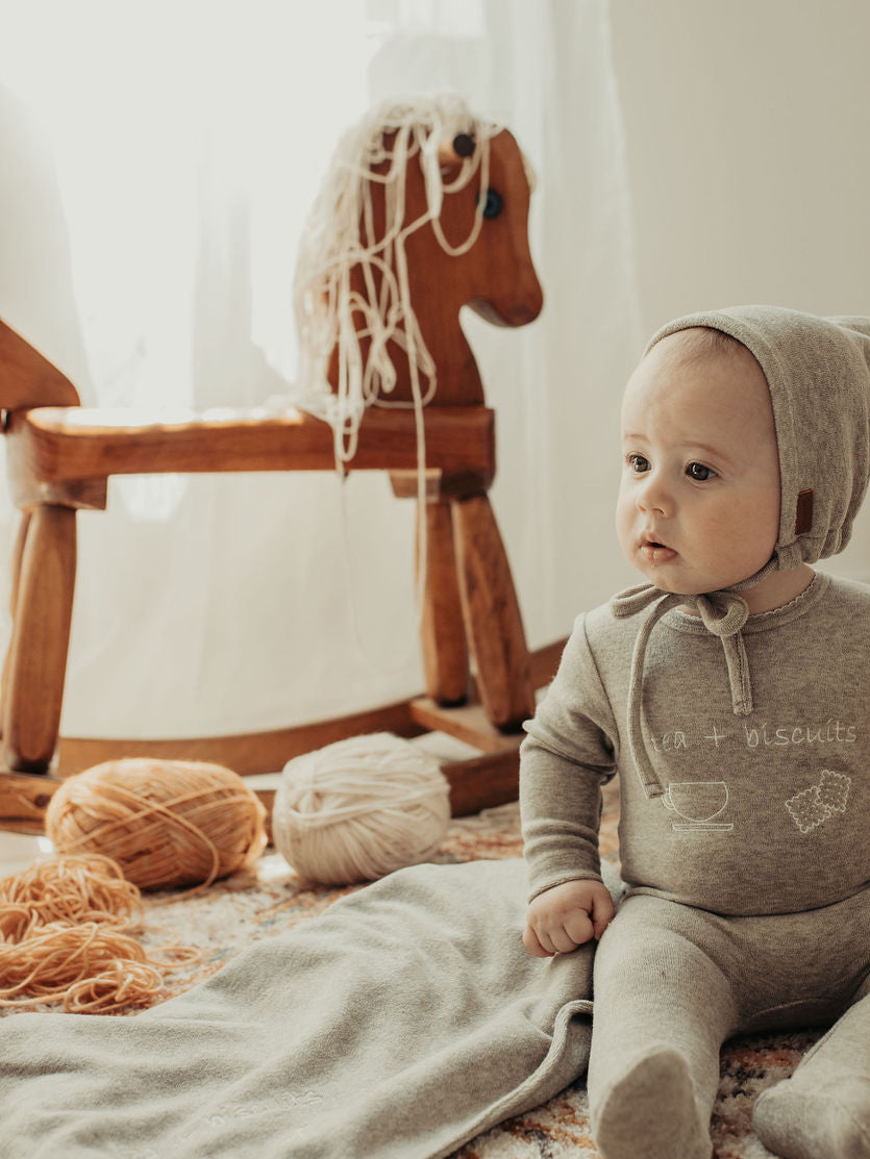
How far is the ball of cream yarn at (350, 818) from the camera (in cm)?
127.8
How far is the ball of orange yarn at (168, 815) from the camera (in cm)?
126.6
